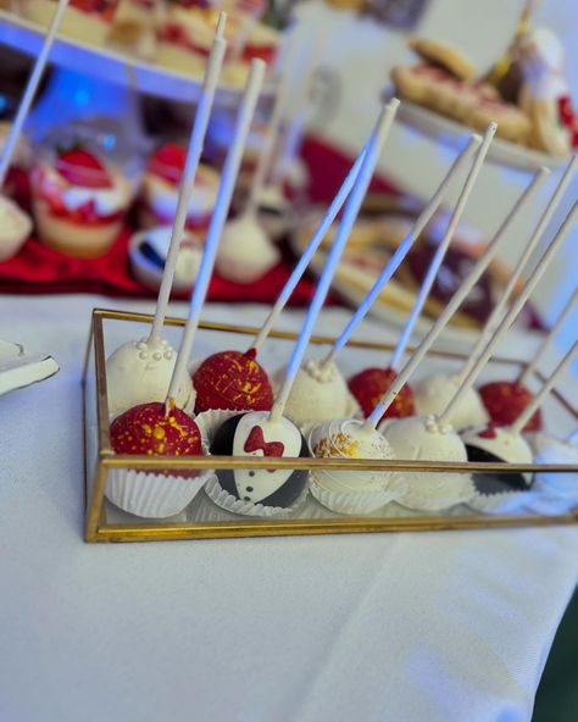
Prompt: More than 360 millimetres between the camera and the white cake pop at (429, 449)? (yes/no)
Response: yes

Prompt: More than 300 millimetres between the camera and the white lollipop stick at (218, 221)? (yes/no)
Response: yes

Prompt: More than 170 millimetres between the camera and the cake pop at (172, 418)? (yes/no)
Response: yes

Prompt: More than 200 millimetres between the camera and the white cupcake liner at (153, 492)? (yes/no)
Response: yes

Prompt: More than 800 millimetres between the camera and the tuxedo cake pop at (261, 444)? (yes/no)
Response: no

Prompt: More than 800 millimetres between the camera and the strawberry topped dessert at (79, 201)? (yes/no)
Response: no

